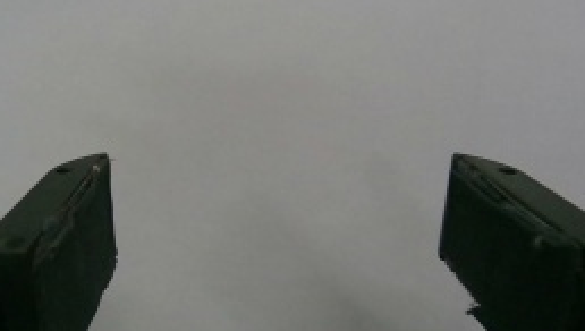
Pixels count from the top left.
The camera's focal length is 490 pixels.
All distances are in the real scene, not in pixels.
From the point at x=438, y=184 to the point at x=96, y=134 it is 4.2 inches.
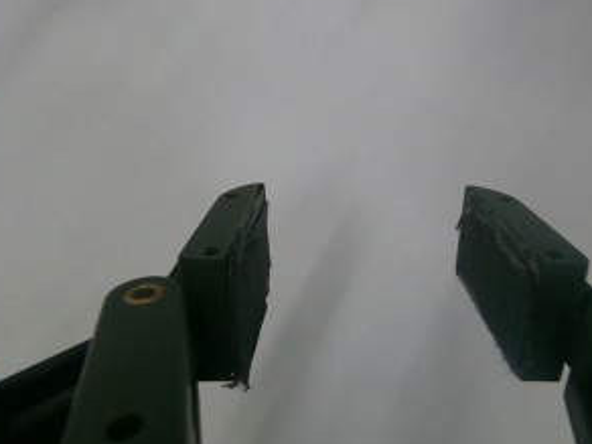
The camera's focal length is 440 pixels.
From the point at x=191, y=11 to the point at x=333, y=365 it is 6.0 inches.
